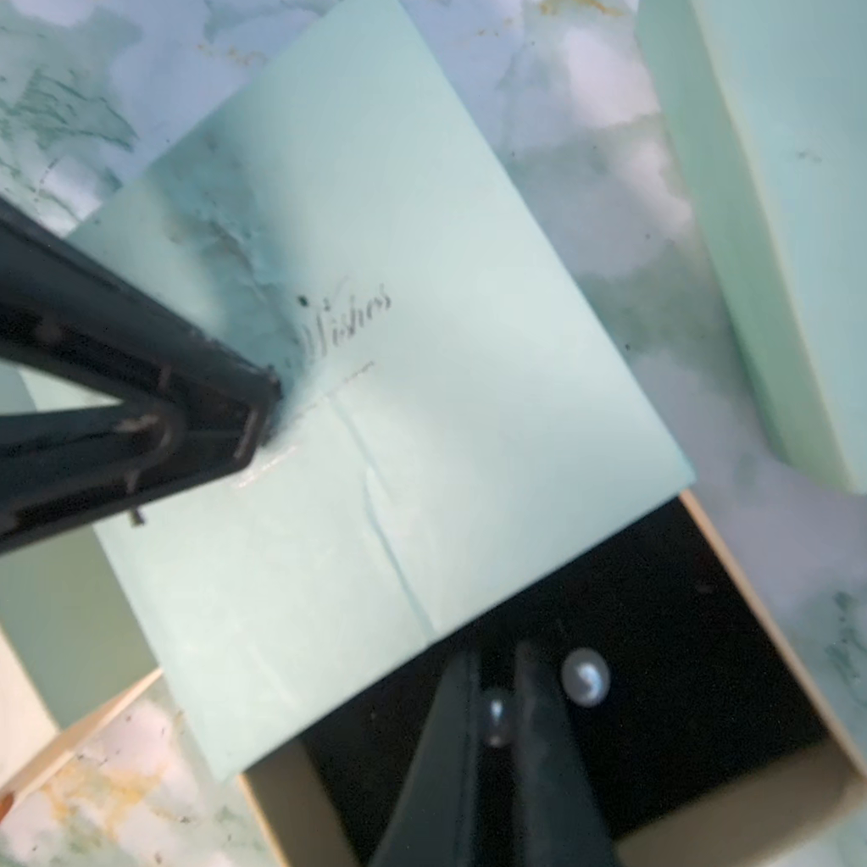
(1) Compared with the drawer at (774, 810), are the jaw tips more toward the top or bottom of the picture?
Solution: The jaw tips are closer to the top edge than the drawer at (774, 810).
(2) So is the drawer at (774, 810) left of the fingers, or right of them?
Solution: Right, judging by the image.
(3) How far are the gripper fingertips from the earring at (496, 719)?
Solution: About 1.7 centimeters straight-line.
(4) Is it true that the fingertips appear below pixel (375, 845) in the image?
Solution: No.
